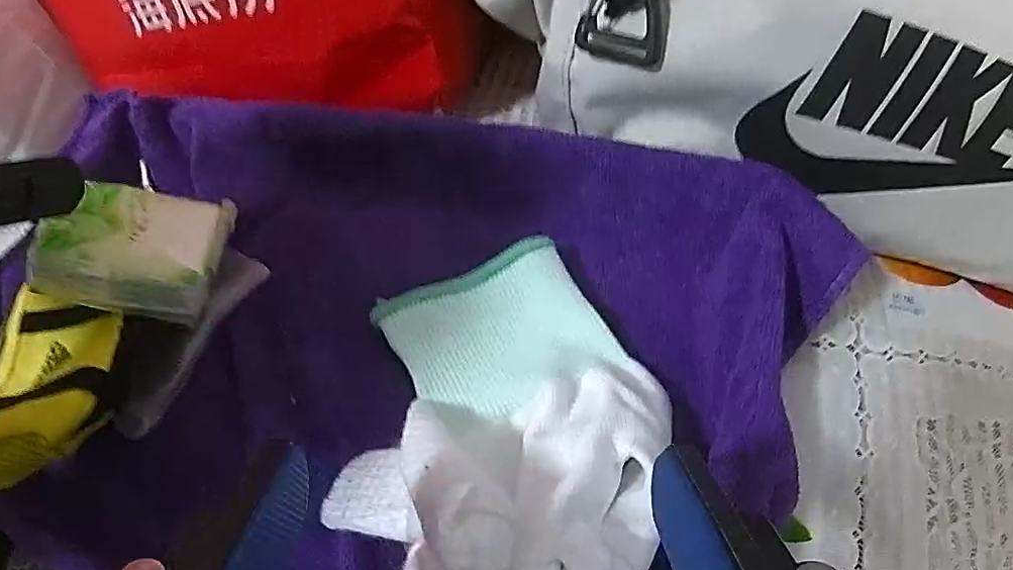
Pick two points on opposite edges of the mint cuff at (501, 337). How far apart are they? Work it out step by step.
Actual size ≈ 6.5 cm
Endpoints: (411, 376), (587, 300)
Apparent size = √((587 − 411)² + (376 − 300)²) = 192 px
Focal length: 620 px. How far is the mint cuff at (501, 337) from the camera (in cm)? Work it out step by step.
Depth = focal length × actual size / apparent size = 620 × 6.5 / 192 = 21.0 cm
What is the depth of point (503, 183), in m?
0.239
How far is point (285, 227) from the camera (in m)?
0.265
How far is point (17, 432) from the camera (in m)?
0.164
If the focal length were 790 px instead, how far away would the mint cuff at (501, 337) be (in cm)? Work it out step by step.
Depth = focal length × actual size / apparent size = 790 × 6.5 / 192 = 26.7 cm
